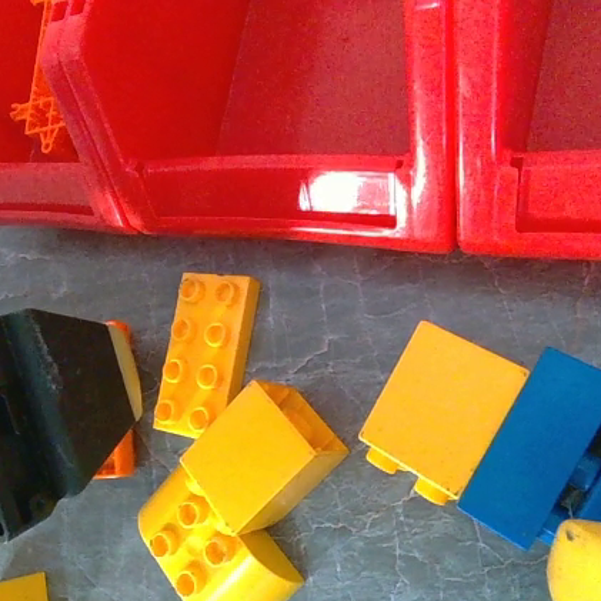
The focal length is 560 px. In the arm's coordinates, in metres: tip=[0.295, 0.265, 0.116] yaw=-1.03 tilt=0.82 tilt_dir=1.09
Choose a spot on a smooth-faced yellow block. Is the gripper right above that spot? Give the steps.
Smooth-faced yellow block: at (441, 407)
Spot straight below the gripper: (419, 506)
Gap right in the picture ≈ 0.016 m
Gap up in the picture ≈ 0.028 m
Picture right, in the arm's axes = (cos(yaw), sin(yaw)) = (cos(-1.03), sin(-1.03)) = (0.515, -0.857)
Picture up, in the arm's axes = (-sin(yaw), cos(yaw)) = (0.857, 0.515)
Move = gap right * picture right + gap up * picture up = 0.016 * (0.515, -0.857) + 0.028 * (0.857, 0.515) = (0.032, 0.001) m
Target = tip + move = (0.295, 0.265) + (0.032, 0.001) = (0.327, 0.266) m
Distance to move = sqrt(0.032^2 + 0.001^2) = 0.032 m
Lined up (within 0.02 m)? 0.032 >= 0.02, so no
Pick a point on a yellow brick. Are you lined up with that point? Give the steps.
Yellow brick: at (216, 306)
Spot straight below the gripper: (419, 506)
Gap right in the picture ≈ -0.071 m
Gap up in the picture ≈ 0.073 m
Picture right, in the arm's axes = (cos(yaw), sin(yaw)) = (cos(-1.03), sin(-1.03)) = (0.515, -0.857)
Picture up, in the arm's axes = (-sin(yaw), cos(yaw)) = (0.857, 0.515)
Move = gap right * picture right + gap up * picture up = -0.071 * (0.515, -0.857) + 0.073 * (0.857, 0.515) = (0.026, 0.098) m
Target = tip + move = (0.295, 0.265) + (0.026, 0.098) = (0.321, 0.363) m
Distance to move = sqrt(0.026^2 + 0.098^2) = 0.101 m
Lined up (within 0.02 m)? 0.101 >= 0.02, so no
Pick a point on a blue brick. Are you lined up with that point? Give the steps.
Blue brick: at (566, 400)
Spot straight below the gripper: (419, 506)
Gap right in the picture ≈ 0.045 m
Gap up in the picture ≈ 0.028 m
Picture right, in the arm's axes = (cos(yaw), sin(yaw)) = (cos(-1.03), sin(-1.03)) = (0.515, -0.857)
Picture up, in the arm's axes = (-sin(yaw), cos(yaw)) = (0.857, 0.515)
Move = gap right * picture right + gap up * picture up = 0.045 * (0.515, -0.857) + 0.028 * (0.857, 0.515) = (0.047, -0.024) m
Target = tip + move = (0.295, 0.265) + (0.047, -0.024) = (0.342, 0.241) m
Distance to move = sqrt(0.047^2 + (-0.024)^2) = 0.053 m
Lined up (within 0.02 m)? 0.053 >= 0.02, so no
